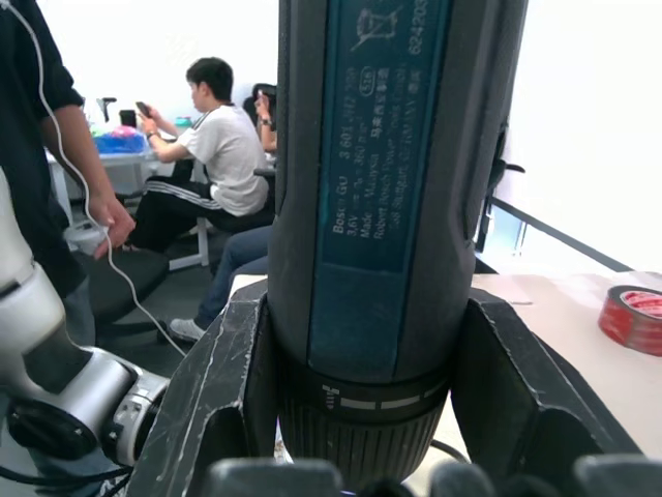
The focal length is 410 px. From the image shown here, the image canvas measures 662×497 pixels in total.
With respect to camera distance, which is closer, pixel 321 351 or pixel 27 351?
pixel 321 351

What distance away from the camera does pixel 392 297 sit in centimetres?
6.3

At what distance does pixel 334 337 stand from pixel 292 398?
2.1cm

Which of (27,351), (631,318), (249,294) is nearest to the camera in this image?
(249,294)

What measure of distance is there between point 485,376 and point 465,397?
0.034ft

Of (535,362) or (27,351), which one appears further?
(27,351)

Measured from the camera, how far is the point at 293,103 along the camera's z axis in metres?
0.059

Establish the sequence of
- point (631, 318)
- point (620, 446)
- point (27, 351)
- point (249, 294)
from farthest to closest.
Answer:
point (631, 318)
point (27, 351)
point (249, 294)
point (620, 446)

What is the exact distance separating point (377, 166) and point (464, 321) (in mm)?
38

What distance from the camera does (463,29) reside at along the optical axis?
2.08 inches

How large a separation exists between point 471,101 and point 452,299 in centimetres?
3.1

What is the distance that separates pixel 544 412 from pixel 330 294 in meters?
0.034

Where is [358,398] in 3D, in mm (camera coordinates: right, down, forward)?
(5, 27, 71)

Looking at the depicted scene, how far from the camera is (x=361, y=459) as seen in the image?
0.080m

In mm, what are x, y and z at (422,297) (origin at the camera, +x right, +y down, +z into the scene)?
(14, 8, 64)

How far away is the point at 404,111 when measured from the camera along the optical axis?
0.055 meters

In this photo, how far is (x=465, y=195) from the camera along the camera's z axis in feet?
0.197

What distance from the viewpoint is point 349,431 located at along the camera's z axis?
0.076 m

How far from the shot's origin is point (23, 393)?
0.944 feet

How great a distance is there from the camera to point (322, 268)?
6.3 centimetres

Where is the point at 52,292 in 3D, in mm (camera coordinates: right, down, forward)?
(-208, 35, 301)

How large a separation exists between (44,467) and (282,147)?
359 millimetres

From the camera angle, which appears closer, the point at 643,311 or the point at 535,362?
the point at 535,362
